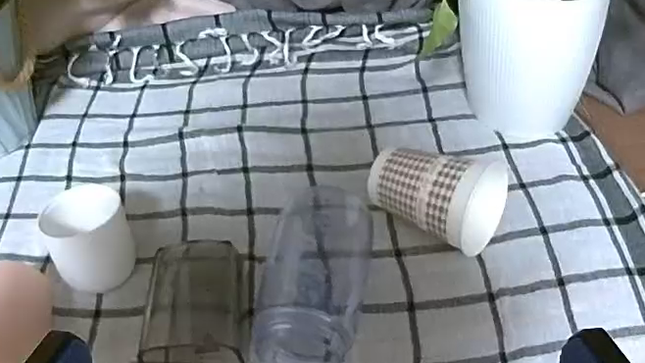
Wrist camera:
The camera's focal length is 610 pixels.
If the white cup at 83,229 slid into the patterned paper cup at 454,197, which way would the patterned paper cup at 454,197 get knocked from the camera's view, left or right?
right
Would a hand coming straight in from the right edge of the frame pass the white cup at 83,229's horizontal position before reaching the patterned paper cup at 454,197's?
no
